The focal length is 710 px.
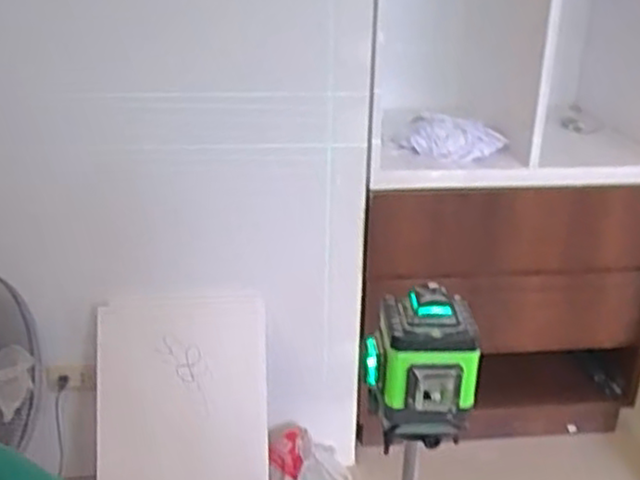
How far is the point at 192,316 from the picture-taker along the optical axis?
1499mm

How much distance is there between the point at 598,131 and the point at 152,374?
1.297 meters

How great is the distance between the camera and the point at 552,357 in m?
1.811

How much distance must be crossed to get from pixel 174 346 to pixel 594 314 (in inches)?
39.35

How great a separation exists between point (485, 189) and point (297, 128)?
1.470 ft

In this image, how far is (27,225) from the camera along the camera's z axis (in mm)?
1674

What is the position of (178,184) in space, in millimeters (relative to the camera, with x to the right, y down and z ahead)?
(-305, -119, 1541)

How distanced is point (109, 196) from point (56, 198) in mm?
126

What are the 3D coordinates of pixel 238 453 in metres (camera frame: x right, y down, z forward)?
(-0.177, 0.463, 1.549)

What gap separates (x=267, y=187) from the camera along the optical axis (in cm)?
153.1

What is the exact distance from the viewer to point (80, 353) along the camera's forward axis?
161.7 centimetres

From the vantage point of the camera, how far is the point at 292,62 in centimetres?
131.4

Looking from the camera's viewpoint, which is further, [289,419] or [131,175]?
[289,419]

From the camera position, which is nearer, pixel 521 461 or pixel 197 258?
pixel 197 258

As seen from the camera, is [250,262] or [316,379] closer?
[250,262]

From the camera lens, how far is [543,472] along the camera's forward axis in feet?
6.260

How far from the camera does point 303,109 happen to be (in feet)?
4.603

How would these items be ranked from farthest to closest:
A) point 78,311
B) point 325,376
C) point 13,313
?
point 325,376 > point 78,311 > point 13,313

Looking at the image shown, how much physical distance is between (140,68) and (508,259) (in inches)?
35.91

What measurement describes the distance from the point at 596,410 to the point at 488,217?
709 mm

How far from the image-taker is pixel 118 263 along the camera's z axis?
174.2 cm

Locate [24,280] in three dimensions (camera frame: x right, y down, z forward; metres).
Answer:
(-0.728, 0.099, 1.765)

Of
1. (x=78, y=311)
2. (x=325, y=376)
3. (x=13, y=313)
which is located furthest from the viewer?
(x=325, y=376)
